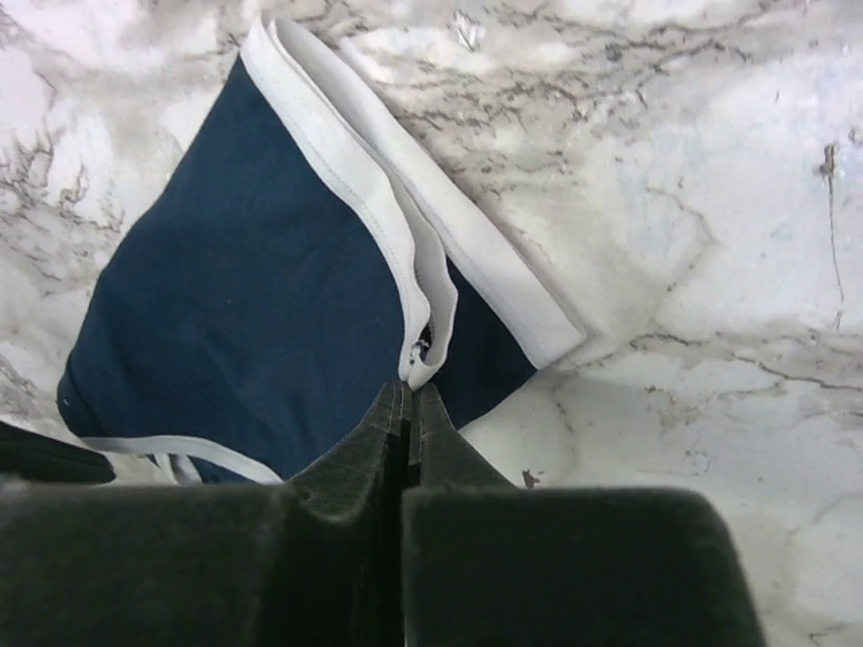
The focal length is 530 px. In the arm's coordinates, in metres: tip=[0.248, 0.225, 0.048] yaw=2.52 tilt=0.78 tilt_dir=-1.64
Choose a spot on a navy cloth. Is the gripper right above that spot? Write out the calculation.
Navy cloth: pixel (244, 329)
Where the gripper would land: (449, 374)
Offset right in the image ≈ -0.091 m
Offset up in the image ≈ 0.006 m
Image right, in the arm's axes = (cos(yaw), sin(yaw)) = (cos(2.52), sin(2.52)) = (-0.813, 0.582)
Image up, in the arm's axes = (-sin(yaw), cos(yaw)) = (-0.582, -0.813)
Move = offset right · image right + offset up · image up = -0.091 · (-0.813, 0.582) + 0.006 · (-0.582, -0.813) = (0.070, -0.058) m
New position = tip + move = (0.248, 0.225) + (0.070, -0.058) = (0.318, 0.167) m
Length of the move = √(0.070² + (-0.058)²) = 0.091 m
Lined up (within 0.02 m)? 0.091 ≥ 0.02, so no
